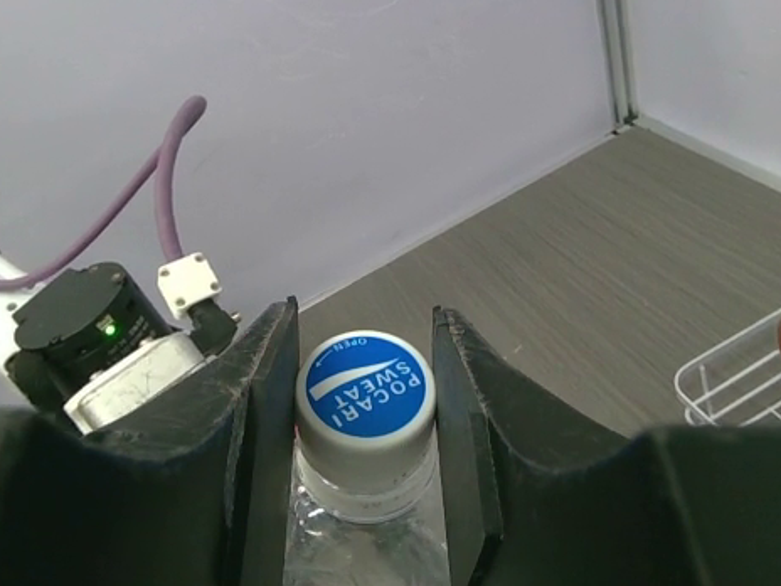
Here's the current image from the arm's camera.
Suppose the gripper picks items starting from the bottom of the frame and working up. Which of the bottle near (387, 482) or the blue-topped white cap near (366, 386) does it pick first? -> The bottle
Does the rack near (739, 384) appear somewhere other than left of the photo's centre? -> Yes
